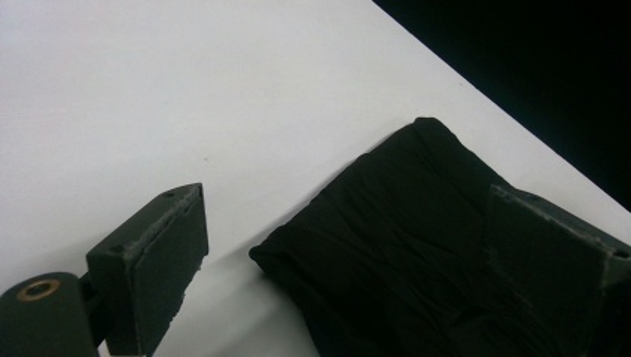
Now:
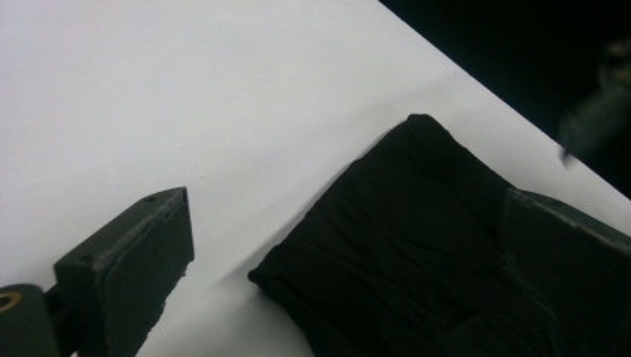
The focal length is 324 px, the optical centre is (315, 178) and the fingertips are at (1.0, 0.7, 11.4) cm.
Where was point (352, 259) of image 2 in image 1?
[357, 247]
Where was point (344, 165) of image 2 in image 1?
[351, 158]
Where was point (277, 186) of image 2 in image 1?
[283, 172]
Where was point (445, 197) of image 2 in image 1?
[453, 197]
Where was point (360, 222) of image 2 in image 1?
[367, 212]
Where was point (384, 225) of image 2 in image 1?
[391, 218]
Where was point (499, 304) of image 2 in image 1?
[507, 306]
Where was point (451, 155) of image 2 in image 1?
[457, 157]
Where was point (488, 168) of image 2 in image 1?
[492, 170]
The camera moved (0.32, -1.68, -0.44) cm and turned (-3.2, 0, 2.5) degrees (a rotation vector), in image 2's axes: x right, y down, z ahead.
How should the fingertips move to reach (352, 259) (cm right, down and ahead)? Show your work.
Same point in image 1: (357, 247)
Lens distortion: small
With the camera's turn undone = (357, 247) rotated by (3.2, 0, -2.5) degrees = (359, 226)
Disparity in y = 226 - 259 = -33 px
Pixels from centre = 226 - 178 = 48 px
Depth = (focal length * move down - pixels from centre * move ahead) / disparity = (324 * (-1.68) - 48 * (-0.44)) / (-33) = (-544.32 - (-21.12)) / (-33) = -523.2 / (-33) = 15.9 cm
Right of the camera = (x - centre x) * depth / focal length = (352 - 315) * 15.9 / 324 = 1.8 cm
Down from the camera = (y - centre y) * depth / focal length = (259 - 178) * 15.9 / 324 = 4.0 cm
From the fingertips = (right, down, depth) - fingertips = (1.8, 4.0, 15.9) - (1.0, 0.7, 11.4) = (0.8, 3.3, 4.5) cm
Is that point where the fingertips would close? no
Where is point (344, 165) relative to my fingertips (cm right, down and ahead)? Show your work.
Same point in image 1: (351, 158)
Lens distortion: small
With the camera's turn undone = (351, 158) rotated by (3.2, 0, -2.5) degrees = (350, 138)
Disparity in y = 138 - 165 = -27 px
Pixels from centre = 138 - 178 = -40 px
Depth = (focal length * move down - pixels from centre * move ahead) / disparity = (324 * (-1.68) - (-40) * (-0.44)) / (-27) = (-544.32 - 17.6) / (-27) = -561.92 / (-27) = 20.8 cm
Right of the camera = (x - centre x) * depth / focal length = (344 - 315) * 20.8 / 324 = 1.9 cm
Down from the camera = (y - centre y) * depth / focal length = (165 - 178) * 20.8 / 324 = -0.8 cm
From the fingertips = (right, down, depth) - fingertips = (1.9, -0.8, 20.8) - (1.0, 0.7, 11.4) = (0.9, -1.5, 9.4) cm
Is that point where the fingertips would close? no
